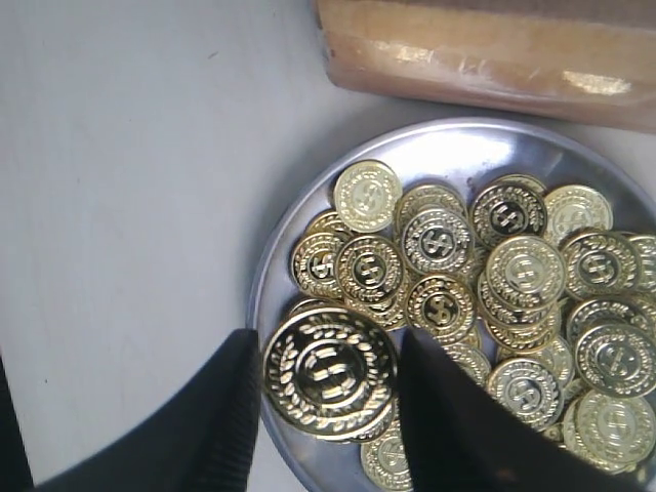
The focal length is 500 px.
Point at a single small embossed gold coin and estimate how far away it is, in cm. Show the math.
Location: (330, 378)
Edge pixels: (328, 439), (331, 307)
Span in the image = √((331 − 328)² + (439 − 307)²) = 132 px
Real span ≈ 3.4 cm
Depth = focal length × real span ÷ span in the image = 500 × 3.4 ÷ 132 = 12.9 cm
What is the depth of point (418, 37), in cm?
16.4
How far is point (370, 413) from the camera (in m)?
0.127
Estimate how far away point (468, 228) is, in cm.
24.2
